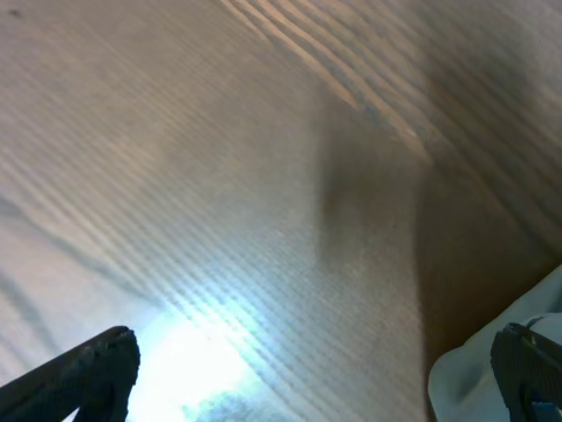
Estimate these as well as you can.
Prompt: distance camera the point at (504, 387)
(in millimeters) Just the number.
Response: 87

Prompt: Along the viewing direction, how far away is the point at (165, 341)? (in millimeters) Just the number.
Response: 251

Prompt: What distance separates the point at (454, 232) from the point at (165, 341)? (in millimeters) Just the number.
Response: 200

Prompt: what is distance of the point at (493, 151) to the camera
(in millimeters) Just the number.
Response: 240

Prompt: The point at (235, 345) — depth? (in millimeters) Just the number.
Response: 247

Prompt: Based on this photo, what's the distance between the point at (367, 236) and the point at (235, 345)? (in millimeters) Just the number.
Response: 110

